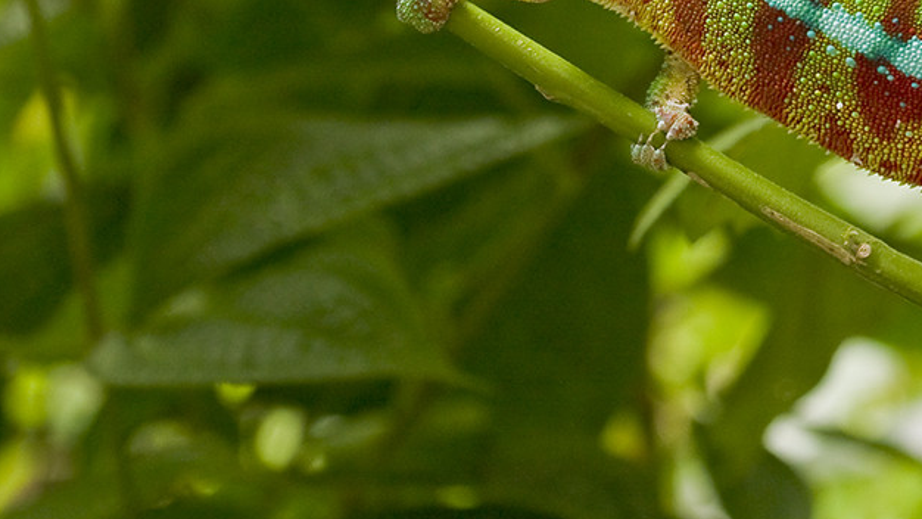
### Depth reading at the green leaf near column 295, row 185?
Approx. 544 mm.

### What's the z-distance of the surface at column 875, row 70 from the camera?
Approx. 495 mm.

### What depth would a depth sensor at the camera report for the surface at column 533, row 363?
Approx. 633 mm.

